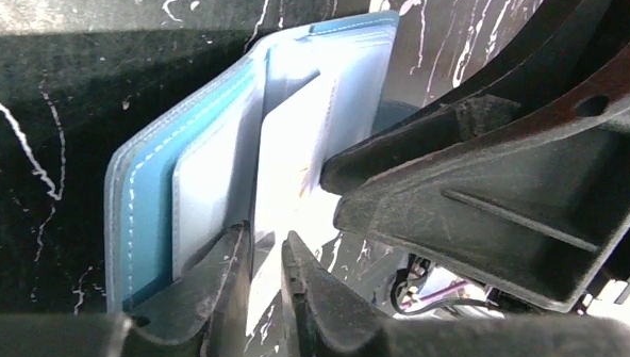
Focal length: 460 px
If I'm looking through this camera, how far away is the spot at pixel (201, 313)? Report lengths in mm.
77
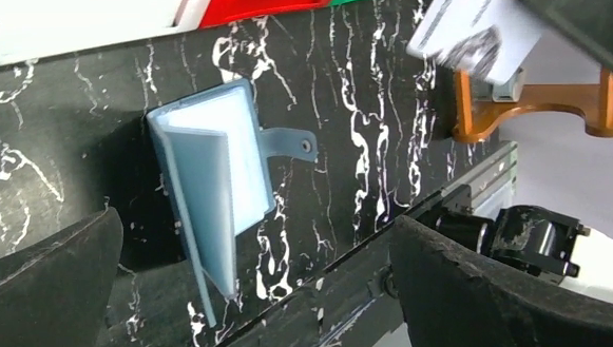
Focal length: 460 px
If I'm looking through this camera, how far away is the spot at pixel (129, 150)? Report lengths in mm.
259
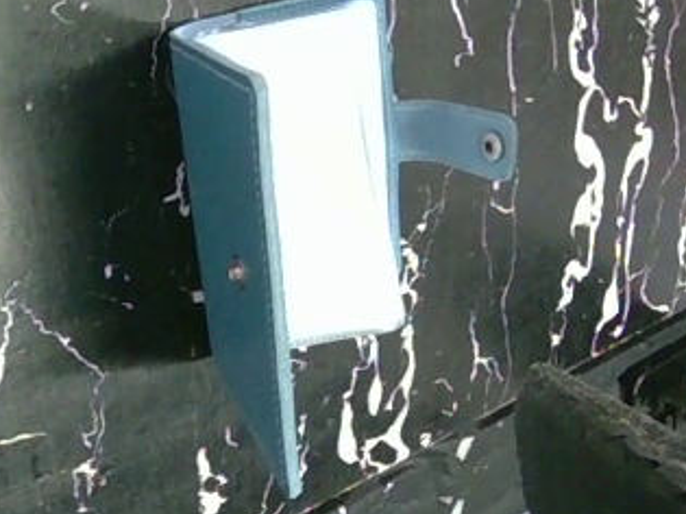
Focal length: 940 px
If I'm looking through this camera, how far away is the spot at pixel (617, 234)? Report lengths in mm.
459
